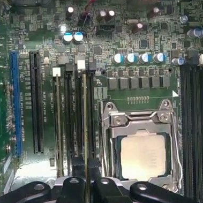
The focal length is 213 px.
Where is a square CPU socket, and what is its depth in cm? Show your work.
Pixel: (143, 154)
Opposite edges: (120, 156), (165, 156)
Apparent size = 165 - 120 = 45 px
True size ≈ 4.4 cm
Depth = focal length * true size / apparent size = 213 * 4.4 / 45 = 20.8 cm
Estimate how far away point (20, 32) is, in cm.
19.2
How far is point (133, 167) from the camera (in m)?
0.196
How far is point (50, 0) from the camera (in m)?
0.194
